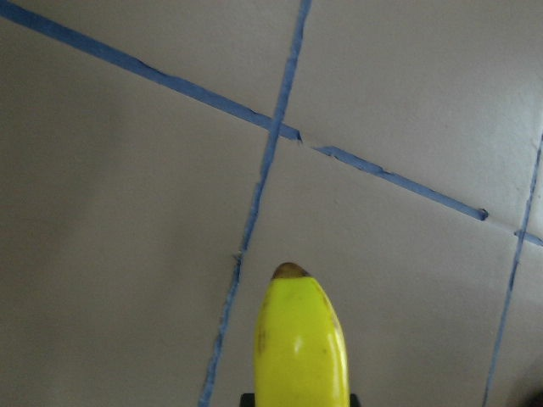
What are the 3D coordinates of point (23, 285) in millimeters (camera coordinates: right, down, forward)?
(-155, 50, 245)

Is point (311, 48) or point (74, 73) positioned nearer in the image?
point (74, 73)

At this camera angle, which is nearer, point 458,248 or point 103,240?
point 103,240

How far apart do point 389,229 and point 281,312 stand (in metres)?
0.28

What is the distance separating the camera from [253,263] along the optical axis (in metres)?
0.32

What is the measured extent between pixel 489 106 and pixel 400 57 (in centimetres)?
15.4

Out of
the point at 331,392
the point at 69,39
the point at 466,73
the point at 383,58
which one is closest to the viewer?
the point at 331,392

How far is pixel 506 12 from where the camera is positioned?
0.47 m

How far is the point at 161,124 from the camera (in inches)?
10.94

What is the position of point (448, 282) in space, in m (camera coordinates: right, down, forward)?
(0.202, 0.088, 0.453)

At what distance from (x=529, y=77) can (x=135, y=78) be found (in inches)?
19.14

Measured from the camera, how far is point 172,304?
0.29 m

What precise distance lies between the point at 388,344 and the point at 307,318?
31.6cm

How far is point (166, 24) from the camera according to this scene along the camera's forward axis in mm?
274

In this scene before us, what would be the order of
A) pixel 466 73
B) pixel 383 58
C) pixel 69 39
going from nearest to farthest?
1. pixel 69 39
2. pixel 383 58
3. pixel 466 73

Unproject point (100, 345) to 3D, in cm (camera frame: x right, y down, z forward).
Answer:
(-11.8, 9.6, 27.1)

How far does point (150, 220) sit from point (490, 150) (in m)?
0.40

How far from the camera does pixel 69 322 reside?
0.854 ft

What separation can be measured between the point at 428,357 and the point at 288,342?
37.9cm

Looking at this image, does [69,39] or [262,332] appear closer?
[262,332]

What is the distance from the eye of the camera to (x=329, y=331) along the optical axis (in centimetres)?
13.4

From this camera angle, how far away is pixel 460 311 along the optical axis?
1.536 ft

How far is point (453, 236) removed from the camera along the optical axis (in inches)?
17.71
